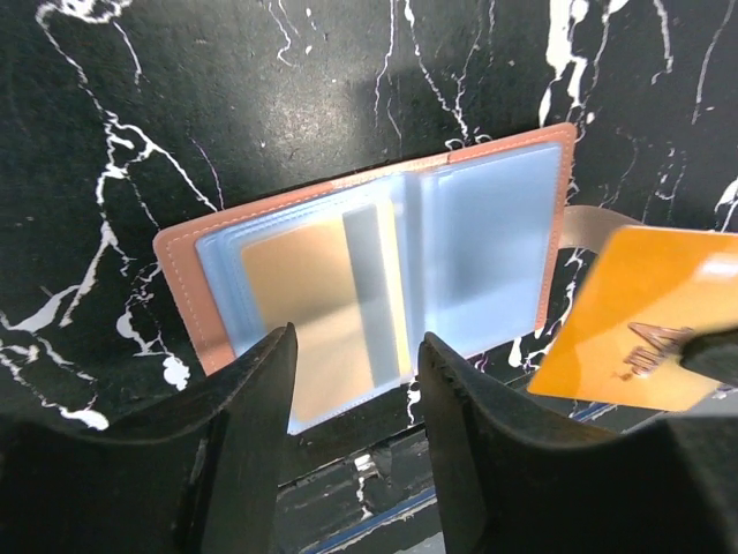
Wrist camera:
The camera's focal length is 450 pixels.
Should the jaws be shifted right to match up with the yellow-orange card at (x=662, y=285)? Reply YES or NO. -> YES
